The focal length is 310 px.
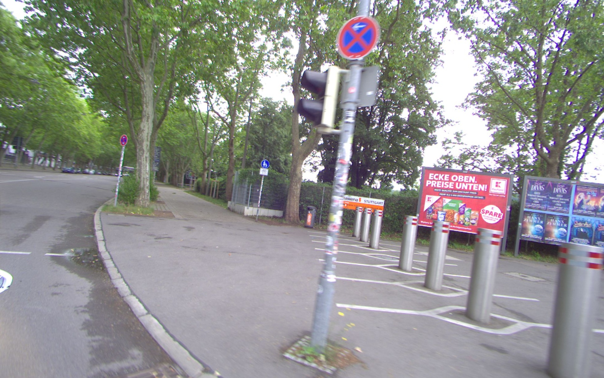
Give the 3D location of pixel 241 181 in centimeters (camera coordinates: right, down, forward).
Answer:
(-379, -94, 1901)

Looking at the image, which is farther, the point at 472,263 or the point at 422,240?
the point at 422,240

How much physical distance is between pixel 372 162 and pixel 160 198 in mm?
17118

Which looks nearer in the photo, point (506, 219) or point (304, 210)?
point (506, 219)

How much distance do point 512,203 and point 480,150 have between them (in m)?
19.6

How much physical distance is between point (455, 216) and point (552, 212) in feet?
12.7

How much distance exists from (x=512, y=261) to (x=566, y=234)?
4.00 meters

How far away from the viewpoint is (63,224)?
8485 mm

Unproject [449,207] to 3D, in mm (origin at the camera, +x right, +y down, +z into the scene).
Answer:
(6756, 431, 14376)

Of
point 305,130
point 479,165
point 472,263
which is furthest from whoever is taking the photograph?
point 479,165

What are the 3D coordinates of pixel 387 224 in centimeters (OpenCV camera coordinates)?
(439, 135, 1619)

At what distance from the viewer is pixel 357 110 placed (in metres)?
3.12

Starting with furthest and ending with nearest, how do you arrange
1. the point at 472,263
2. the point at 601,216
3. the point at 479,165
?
1. the point at 479,165
2. the point at 601,216
3. the point at 472,263

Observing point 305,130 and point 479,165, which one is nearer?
point 305,130

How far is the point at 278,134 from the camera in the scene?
48638 millimetres

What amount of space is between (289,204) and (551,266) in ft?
36.9

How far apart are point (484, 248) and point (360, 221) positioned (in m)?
6.29

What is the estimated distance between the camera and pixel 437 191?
14549 millimetres

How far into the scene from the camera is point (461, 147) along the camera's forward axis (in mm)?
33734

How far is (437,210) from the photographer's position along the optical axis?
14509 millimetres

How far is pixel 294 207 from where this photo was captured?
16211 mm

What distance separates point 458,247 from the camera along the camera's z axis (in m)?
14.1

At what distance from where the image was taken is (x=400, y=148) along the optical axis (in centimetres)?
2523
